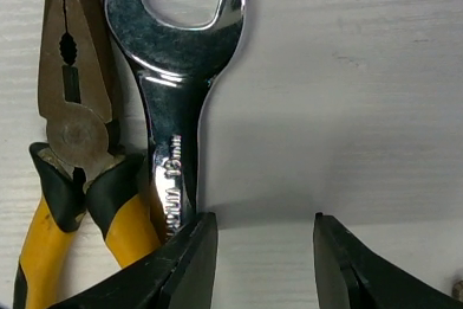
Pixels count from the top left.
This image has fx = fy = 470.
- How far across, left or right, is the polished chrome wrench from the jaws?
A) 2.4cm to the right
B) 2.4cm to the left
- B
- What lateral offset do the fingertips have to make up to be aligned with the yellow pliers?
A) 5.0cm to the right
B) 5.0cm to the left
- B
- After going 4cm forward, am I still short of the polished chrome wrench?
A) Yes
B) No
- B
